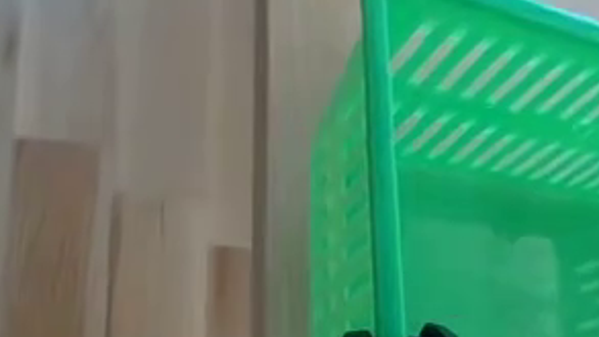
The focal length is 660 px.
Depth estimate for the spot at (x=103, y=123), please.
~32.5 centimetres.

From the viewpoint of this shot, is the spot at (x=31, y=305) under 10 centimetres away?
No.

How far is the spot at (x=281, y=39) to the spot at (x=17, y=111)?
~16.3 centimetres.

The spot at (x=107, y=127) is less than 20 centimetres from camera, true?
No.

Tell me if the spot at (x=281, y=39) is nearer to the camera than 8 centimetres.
No.

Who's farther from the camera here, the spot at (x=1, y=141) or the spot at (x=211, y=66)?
The spot at (x=211, y=66).

